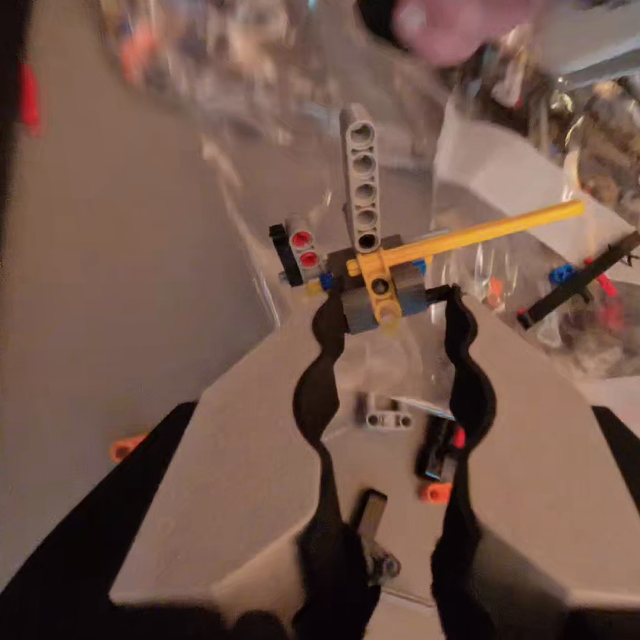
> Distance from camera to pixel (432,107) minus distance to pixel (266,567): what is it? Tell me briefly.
By about 218 mm.
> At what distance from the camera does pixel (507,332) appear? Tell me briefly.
110 mm.
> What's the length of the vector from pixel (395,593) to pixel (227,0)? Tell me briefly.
roughly 271 mm
